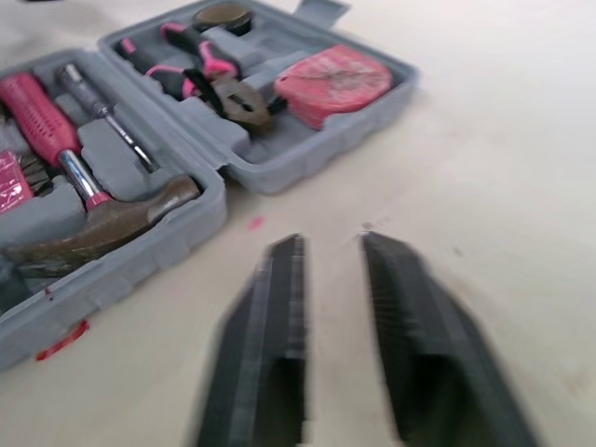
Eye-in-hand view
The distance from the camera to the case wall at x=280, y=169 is 6 in.
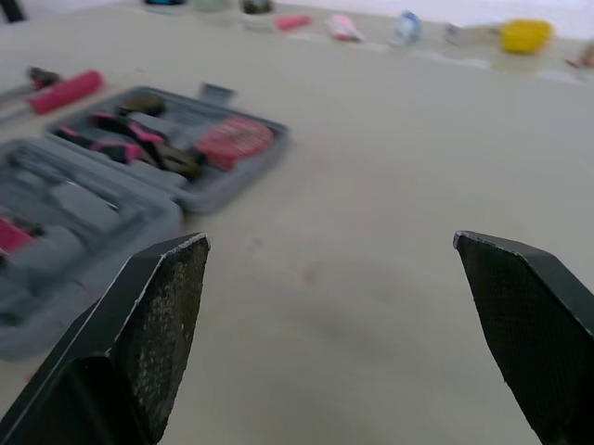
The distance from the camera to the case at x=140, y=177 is 10 in.
